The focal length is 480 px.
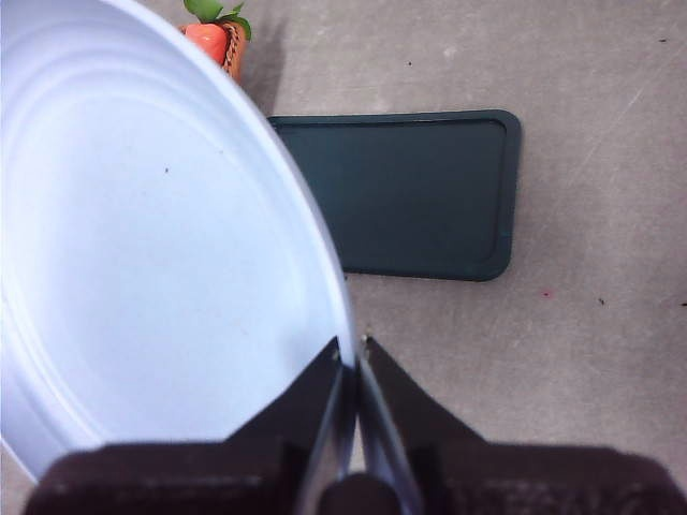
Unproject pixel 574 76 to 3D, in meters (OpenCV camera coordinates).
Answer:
(0.202, -0.163, 0.442)

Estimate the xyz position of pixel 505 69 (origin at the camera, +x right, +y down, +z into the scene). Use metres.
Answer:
(0.147, -0.180, 0.467)

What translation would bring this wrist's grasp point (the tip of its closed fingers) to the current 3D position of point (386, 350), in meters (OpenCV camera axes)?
(0.027, 0.045, 0.258)

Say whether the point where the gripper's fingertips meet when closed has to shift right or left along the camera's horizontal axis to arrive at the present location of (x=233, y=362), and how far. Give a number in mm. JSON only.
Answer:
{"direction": "left", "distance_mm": 42}

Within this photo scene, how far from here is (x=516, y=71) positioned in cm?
46.2

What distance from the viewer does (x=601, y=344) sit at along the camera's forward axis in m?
0.344

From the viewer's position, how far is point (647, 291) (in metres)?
0.351

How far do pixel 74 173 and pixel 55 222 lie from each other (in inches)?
0.96

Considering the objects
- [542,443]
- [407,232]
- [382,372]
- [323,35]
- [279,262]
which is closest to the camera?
[382,372]

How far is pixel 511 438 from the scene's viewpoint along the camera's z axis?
0.333m

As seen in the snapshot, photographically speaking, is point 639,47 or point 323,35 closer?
point 639,47

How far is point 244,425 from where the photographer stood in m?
0.084

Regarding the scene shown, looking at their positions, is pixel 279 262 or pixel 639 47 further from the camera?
pixel 639 47

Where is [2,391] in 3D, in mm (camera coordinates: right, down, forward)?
(-146, 56, 202)

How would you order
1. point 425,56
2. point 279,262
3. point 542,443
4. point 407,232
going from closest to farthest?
point 279,262
point 542,443
point 407,232
point 425,56

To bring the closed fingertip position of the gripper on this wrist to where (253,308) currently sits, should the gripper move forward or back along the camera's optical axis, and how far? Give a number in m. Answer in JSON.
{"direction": "forward", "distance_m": 0.035}

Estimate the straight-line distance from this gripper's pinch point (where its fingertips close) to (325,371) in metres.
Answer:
0.019

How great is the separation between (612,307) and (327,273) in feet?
1.018

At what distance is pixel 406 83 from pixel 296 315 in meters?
0.401

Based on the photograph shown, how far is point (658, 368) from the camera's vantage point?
329 mm

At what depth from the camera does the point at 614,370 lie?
1.099 feet

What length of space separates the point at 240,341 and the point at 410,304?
0.797ft

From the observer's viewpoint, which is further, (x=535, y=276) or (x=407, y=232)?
(x=407, y=232)

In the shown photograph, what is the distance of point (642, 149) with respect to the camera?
0.396m

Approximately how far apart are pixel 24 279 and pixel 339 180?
0.300 metres

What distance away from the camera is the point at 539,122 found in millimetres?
432

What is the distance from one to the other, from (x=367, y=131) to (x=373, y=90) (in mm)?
55
